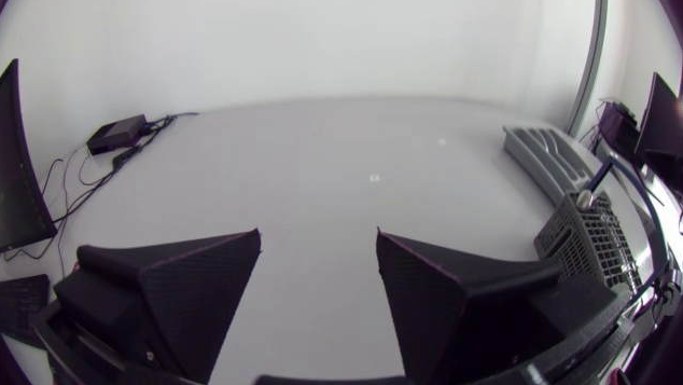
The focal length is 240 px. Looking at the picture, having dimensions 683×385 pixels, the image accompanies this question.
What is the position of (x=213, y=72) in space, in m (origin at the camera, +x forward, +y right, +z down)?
(0.594, -0.381, -0.352)

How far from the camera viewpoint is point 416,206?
0.410 metres

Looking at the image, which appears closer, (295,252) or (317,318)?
(317,318)

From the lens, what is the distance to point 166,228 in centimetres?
35.1

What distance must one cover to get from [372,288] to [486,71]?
867mm

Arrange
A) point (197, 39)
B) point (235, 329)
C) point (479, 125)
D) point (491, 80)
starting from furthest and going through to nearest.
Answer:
point (491, 80), point (479, 125), point (197, 39), point (235, 329)

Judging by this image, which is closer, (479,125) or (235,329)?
(235,329)

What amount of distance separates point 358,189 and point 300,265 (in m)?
0.178

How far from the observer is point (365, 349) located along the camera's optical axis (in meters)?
0.244

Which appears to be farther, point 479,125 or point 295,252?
point 479,125

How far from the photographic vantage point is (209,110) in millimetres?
675

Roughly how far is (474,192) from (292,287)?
0.377m

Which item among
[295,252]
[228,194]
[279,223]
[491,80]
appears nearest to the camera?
[295,252]

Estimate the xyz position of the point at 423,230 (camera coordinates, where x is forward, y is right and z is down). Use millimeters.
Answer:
(374, 132, 62)

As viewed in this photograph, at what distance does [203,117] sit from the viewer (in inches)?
25.63

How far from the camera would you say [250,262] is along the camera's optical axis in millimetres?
102

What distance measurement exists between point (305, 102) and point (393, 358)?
2.253 ft

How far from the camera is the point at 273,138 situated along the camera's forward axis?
55.6cm

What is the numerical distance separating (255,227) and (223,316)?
0.309 meters

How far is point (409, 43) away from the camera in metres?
0.630

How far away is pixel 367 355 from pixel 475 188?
0.375 metres

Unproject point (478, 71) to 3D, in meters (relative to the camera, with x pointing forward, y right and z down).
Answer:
(0.716, 0.513, -0.431)

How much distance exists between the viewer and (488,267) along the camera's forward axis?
0.052 m
